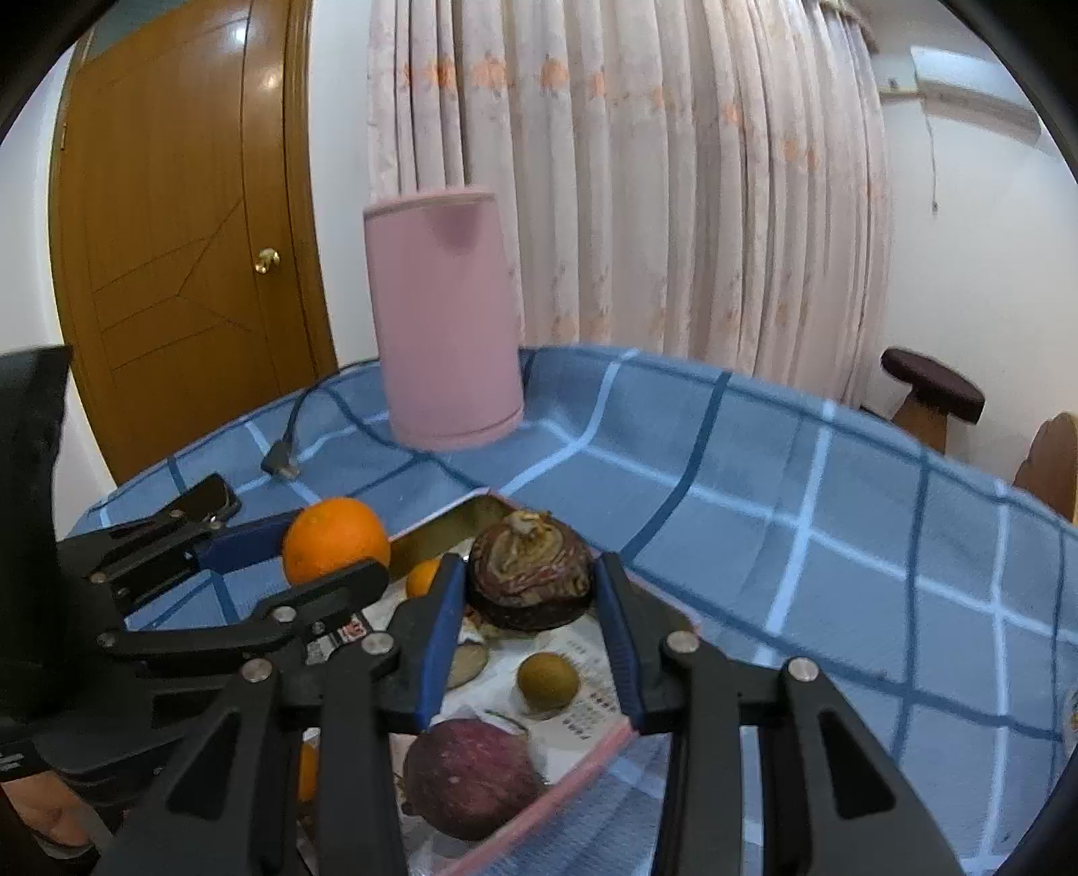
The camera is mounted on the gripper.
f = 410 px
An arrow in the image starts at the orange at (335, 534) and ends at the dark brown wrinkled fruit at (529, 567). Ignoring vertical movement, which way does it point, left or right?
right
From the camera's view, which way should the dark brown wrinkled fruit at (529, 567) not be slid if it is meant to get closer to the orange at (335, 534) sideways: left or right?
right
Claim one says the pink cylinder at (436, 257) is the smaller object; claim two says the dark brown wrinkled fruit at (529, 567) is the smaller object. Which is wrong, claim two or claim one?
claim one
If you read the image row by row starting at the top edge, which of the orange at (335, 534) or the pink cylinder at (436, 257) comes up first?
the pink cylinder
Should a claim that the pink cylinder at (436, 257) takes up more space than the dark brown wrinkled fruit at (529, 567) be corrected?
no
Which is safer from a crop that removes the top part of the photo, the dark brown wrinkled fruit at (529, 567) or the pink cylinder at (436, 257)?
the dark brown wrinkled fruit
